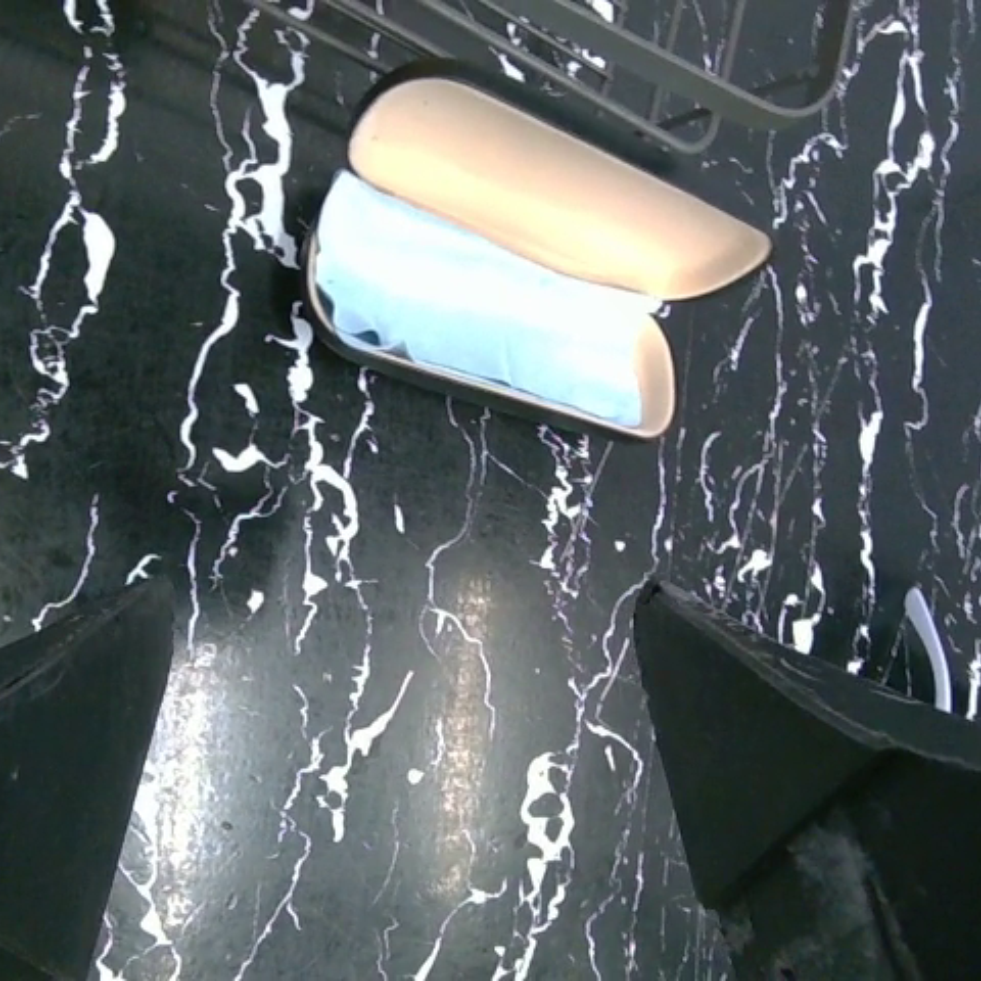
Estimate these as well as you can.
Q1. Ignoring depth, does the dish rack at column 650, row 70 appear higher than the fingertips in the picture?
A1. Yes

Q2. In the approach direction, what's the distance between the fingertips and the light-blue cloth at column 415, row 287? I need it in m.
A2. 0.151 m

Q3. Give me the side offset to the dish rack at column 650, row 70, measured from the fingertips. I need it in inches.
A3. 2.6 in to the right

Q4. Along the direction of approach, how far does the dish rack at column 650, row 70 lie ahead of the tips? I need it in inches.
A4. 5.7 in

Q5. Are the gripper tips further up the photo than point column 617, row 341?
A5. No

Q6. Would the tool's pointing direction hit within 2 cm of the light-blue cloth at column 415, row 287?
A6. No

